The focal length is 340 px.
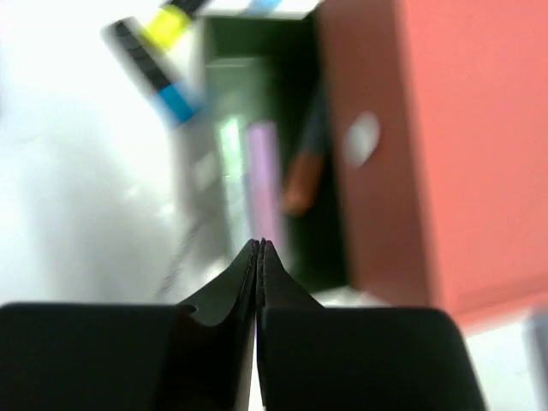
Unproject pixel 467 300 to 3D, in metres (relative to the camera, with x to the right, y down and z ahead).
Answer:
(0.085, 0.039, 0.146)

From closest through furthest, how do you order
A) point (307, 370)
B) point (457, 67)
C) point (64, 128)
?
point (307, 370)
point (457, 67)
point (64, 128)

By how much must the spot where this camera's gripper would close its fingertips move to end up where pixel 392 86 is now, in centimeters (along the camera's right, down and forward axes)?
(6.0, -7.3, 0.2)

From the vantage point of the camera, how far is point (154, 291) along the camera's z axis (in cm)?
31.2

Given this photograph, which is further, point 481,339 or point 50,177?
point 481,339

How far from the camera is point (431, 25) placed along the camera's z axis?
14.2cm

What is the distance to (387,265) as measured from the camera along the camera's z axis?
0.175 m

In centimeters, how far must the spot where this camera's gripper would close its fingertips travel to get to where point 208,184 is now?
19.8

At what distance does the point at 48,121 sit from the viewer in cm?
29.9

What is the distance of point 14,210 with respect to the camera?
0.288 meters

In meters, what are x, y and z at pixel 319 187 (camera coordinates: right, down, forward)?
(0.037, -0.019, 0.274)

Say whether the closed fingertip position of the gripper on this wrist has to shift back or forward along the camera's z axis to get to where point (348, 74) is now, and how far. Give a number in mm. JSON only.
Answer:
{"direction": "forward", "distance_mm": 37}

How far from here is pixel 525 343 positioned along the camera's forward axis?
43.7cm

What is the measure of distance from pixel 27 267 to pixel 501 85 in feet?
1.188

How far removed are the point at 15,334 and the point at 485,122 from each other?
0.176 metres

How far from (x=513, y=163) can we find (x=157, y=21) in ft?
1.026

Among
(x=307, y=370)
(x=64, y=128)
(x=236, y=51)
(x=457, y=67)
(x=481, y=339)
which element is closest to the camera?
(x=307, y=370)

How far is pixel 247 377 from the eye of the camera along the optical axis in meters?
0.061

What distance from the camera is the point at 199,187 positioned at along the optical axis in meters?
0.331

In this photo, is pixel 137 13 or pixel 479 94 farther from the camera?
pixel 137 13

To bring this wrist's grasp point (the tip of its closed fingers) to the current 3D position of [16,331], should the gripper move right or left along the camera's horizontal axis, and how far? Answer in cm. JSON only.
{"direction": "left", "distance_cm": 1.9}

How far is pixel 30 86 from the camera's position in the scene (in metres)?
0.296

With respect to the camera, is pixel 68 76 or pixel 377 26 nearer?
pixel 377 26

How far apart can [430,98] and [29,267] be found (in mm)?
330

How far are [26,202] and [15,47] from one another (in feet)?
0.451

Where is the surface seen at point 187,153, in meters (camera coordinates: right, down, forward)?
(-0.085, -0.056, 0.329)

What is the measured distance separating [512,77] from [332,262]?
0.170 metres
